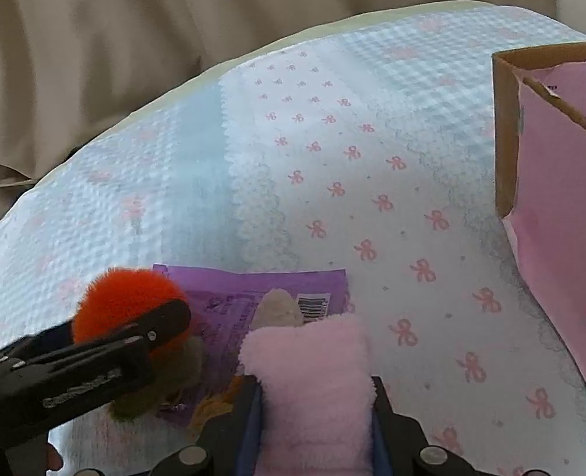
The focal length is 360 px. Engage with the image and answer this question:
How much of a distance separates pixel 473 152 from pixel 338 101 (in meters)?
0.150

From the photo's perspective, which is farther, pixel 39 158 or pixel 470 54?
pixel 39 158

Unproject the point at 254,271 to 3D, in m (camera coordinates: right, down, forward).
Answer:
(-0.024, 0.021, 0.228)

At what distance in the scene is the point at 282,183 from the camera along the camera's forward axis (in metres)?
0.277

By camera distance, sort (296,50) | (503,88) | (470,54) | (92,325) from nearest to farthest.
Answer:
(503,88) < (92,325) < (470,54) < (296,50)

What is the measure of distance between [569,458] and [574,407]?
24 millimetres

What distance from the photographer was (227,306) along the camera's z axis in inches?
8.41

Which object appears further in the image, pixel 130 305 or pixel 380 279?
pixel 380 279

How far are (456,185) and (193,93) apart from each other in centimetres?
43.6

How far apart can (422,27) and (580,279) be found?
451 millimetres

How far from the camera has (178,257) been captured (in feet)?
0.869

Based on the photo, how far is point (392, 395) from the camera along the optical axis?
150 mm

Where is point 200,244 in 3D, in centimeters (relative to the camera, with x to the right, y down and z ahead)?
(-6.9, 0.4, 26.5)

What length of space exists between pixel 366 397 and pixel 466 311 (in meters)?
0.095

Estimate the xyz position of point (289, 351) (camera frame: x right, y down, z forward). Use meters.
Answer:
(-0.001, 0.038, 0.115)

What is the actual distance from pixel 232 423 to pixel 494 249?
0.168 metres

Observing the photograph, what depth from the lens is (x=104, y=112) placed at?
2.006 feet

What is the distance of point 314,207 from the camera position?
0.815 feet

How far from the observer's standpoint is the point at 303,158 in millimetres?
289

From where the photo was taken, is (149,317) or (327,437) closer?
(327,437)

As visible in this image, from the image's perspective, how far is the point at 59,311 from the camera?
0.281m

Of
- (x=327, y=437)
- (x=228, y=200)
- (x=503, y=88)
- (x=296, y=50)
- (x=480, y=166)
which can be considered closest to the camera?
(x=327, y=437)

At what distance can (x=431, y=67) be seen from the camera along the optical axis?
333mm
